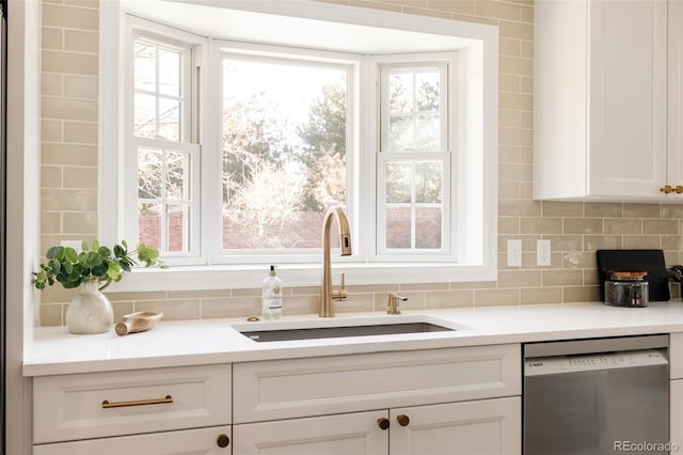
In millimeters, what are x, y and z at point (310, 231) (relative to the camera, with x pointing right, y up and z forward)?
(-144, -17, 2799)

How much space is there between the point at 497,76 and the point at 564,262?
0.90m

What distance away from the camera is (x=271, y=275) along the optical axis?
2.29m

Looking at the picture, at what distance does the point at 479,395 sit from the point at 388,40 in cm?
156

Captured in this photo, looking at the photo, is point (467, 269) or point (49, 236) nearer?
point (49, 236)

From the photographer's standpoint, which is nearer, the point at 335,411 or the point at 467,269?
the point at 335,411

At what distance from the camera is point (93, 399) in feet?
5.20

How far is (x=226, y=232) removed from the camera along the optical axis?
2.65 metres

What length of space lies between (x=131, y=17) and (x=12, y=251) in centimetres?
116

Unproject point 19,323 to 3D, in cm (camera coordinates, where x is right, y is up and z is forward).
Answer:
(-82, -24, 156)

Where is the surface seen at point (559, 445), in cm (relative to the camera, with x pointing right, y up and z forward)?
(73, -73, 204)

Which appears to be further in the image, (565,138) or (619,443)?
(565,138)

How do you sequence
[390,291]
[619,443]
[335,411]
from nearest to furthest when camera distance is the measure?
[335,411]
[619,443]
[390,291]

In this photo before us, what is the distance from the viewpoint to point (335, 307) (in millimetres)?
2482

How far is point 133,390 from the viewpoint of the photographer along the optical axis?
1617 mm

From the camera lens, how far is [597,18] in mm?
2443

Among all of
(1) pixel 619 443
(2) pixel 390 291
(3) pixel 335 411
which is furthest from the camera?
(2) pixel 390 291

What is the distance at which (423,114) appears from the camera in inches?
114

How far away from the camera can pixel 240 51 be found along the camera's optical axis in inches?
104

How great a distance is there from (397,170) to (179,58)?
109 cm

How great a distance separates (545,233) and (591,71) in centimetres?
74

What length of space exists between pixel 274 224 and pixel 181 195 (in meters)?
0.43

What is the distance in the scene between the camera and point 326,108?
111 inches
